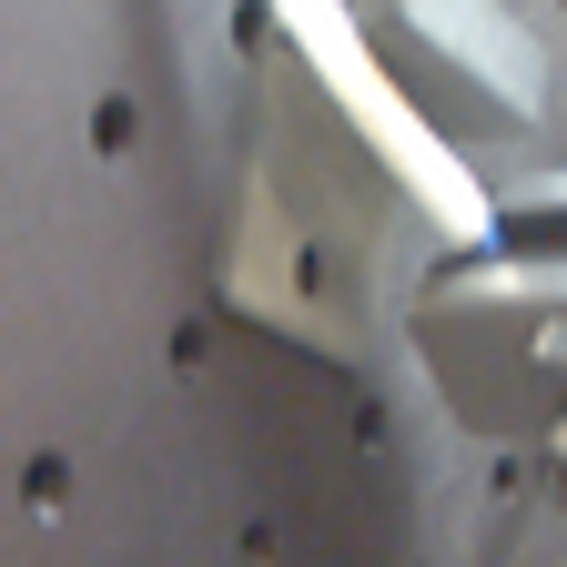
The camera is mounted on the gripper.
In terms of distance to the camera, which is greater: the point at column 551, row 65 or the point at column 268, row 136?
Answer:
the point at column 551, row 65
What depth would a depth sensor at the camera report for the point at column 531, row 96?
Answer:
13.9 cm
For the log: distance between the point at column 440, row 126 and the point at column 86, row 551?
Answer:
6.5 cm
depth of the point at column 146, row 248
Answer:
13.3 cm
Range to the point at column 440, row 126?
Answer:
14.8 cm
Depth estimate for the point at column 86, row 551, please.
Answer:
12.8 cm
